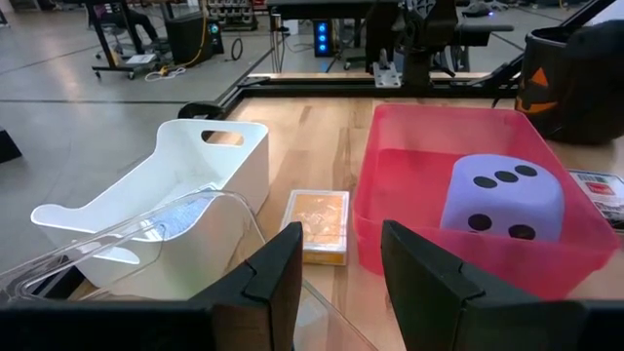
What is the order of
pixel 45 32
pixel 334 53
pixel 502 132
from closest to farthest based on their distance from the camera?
pixel 502 132 → pixel 334 53 → pixel 45 32

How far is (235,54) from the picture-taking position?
434.2 cm

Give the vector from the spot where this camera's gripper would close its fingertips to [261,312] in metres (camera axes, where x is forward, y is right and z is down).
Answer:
(-0.055, -0.019, 0.004)

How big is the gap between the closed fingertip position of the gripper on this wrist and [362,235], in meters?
0.157

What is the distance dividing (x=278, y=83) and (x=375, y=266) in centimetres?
54.4

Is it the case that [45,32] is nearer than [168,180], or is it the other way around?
[168,180]

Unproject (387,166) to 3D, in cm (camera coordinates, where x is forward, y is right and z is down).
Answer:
(43.0, 9.9, -1.6)

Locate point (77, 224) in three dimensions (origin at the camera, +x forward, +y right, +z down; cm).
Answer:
(26.7, -20.3, 4.0)

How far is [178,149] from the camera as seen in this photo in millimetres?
394

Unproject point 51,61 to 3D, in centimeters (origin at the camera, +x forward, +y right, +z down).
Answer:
(436.9, -368.7, -162.8)

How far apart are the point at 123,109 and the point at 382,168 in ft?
10.477

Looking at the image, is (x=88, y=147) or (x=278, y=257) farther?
(x=88, y=147)

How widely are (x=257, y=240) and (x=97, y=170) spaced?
7.248ft

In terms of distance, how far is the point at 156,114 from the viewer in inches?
109.46

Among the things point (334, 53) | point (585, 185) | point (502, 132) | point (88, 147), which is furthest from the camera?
point (334, 53)

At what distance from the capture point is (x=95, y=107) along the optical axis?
298.4 centimetres

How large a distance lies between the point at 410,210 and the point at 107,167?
2.273m

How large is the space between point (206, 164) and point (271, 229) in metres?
0.140

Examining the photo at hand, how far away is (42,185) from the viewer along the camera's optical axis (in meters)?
1.928

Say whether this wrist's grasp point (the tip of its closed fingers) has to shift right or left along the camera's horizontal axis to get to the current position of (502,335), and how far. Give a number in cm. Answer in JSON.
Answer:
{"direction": "right", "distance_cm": 1.9}

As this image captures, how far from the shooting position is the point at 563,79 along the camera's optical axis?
41.3 cm

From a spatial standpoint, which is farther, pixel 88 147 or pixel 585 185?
pixel 88 147

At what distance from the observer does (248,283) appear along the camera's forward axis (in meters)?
0.064

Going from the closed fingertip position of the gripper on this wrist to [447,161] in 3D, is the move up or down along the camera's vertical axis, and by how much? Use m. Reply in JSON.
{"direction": "up", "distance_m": 0.042}

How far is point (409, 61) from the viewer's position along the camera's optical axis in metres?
0.603

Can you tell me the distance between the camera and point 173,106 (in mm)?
2917

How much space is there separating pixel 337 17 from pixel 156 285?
1035mm
